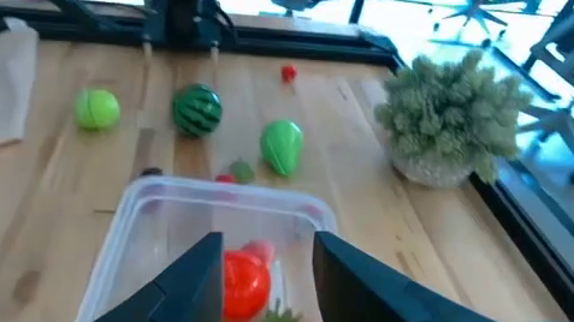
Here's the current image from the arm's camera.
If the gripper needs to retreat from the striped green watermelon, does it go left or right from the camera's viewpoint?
right

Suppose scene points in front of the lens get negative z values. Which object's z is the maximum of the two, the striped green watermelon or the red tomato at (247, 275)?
the red tomato

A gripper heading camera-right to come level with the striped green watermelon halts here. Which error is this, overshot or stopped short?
overshot

